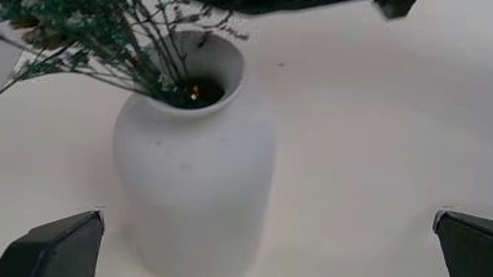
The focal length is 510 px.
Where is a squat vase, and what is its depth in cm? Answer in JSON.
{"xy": [193, 188], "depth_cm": 21.2}
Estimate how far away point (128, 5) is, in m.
0.154
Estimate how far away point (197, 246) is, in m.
0.252
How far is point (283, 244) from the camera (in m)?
0.317
